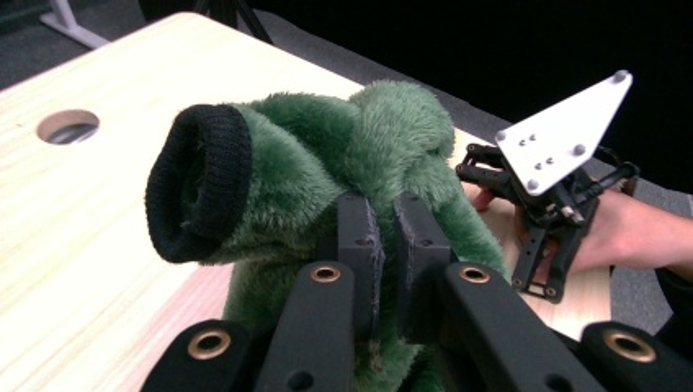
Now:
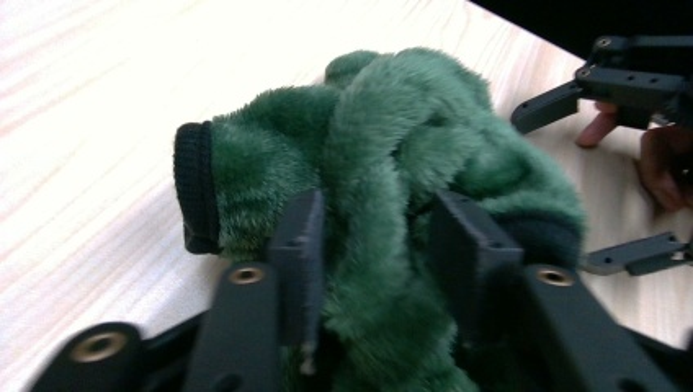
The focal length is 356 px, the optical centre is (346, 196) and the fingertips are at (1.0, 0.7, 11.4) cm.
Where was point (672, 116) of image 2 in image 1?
[508, 197]
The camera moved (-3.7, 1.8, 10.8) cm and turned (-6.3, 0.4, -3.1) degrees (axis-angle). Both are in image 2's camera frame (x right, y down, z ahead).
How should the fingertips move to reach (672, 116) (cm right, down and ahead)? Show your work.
In image 1: (508, 197)
Lens distortion: small
With the camera's turn undone = (508, 197) rotated by (6.3, -0.4, 3.1) degrees = (506, 167)
Disparity in x = 506 − 672 = -166 px
Pixels from centre = 506 − 346 = 160 px
Depth = (focal length × move right − pixels from centre × move ahead) / disparity = (356 × (-3.7) − 160 × 10.8) / (-166) = (-1317.2 − 1728) / (-166) = -3045.2 / (-166) = 18.3 cm
Right of the camera ≈ 16.9 cm
Down from the camera ≈ -4.2 cm
From the fingertips = (right, down, depth) − fingertips = (16.9, -4.2, 18.3) − (1.0, 0.7, 11.4) = (15.9, -4.9, 6.9) cm
Would closing now pinch that exact spot? no
